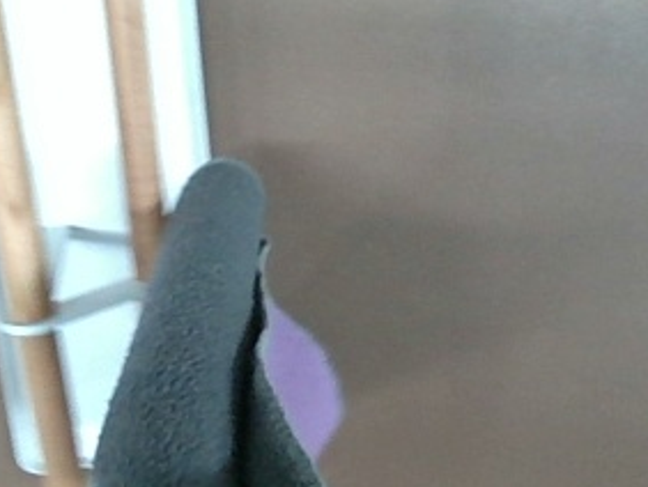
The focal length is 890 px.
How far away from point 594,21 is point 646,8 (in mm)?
28

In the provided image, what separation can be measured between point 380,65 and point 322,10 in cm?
3.7

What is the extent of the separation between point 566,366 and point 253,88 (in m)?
0.225

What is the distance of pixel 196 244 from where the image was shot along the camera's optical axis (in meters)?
0.234

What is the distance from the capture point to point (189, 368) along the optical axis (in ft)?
0.620

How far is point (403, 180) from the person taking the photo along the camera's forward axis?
43.8 cm

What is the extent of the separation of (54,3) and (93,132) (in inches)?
2.22

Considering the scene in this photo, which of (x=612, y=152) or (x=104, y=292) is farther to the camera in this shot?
(x=612, y=152)

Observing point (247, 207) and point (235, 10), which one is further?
point (235, 10)

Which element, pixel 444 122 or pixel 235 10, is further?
pixel 444 122

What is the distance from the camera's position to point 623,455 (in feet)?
1.655

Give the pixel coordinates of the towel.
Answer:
(187, 400)

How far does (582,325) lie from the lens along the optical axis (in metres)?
0.477

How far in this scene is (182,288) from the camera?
214 mm

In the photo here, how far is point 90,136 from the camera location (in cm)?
39.9

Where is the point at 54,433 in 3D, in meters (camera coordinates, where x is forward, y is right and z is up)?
(0.302, -0.092, -0.065)

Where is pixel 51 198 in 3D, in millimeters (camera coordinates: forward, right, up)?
(405, -123, 20)

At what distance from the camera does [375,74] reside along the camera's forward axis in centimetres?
42.2
